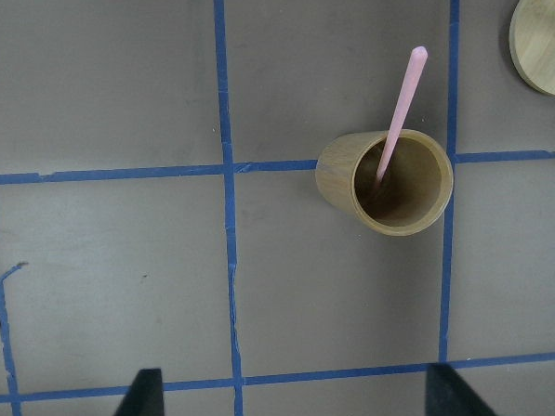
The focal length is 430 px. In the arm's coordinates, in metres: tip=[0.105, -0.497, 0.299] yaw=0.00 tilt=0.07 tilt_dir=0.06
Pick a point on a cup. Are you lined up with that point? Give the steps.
Cup: at (411, 200)
Where the gripper would land: (252, 243)
Gap right in the image ≈ 0.140 m
Gap up in the image ≈ 0.048 m
Image right, in the arm's axes = (cos(yaw), sin(yaw)) = (cos(0.00), sin(0.00)) = (1.000, 0.000)
Image up, in the arm's axes = (-sin(yaw), cos(yaw)) = (0.000, 1.000)
Move = gap right * image right + gap up * image up = 0.140 * (1.000, 0.000) + 0.048 * (0.000, 1.000) = (0.140, 0.048) m
Goal = tip + move = (0.105, -0.497) + (0.140, 0.048) = (0.245, -0.449) m
Length of the move = sqrt(0.140^2 + 0.048^2) = 0.148 m
Lined up (within 0.02 m)? 0.148 >= 0.02, so no
